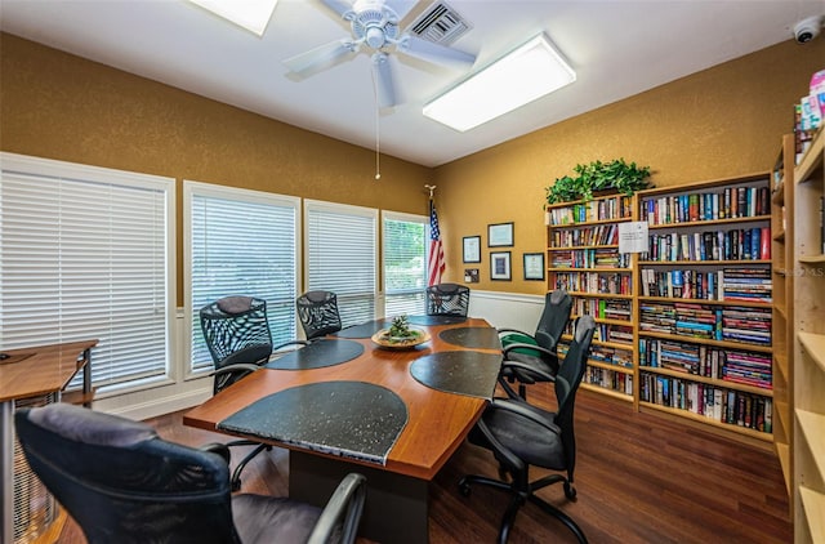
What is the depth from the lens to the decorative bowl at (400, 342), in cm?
202.5
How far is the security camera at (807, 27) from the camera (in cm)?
193.7
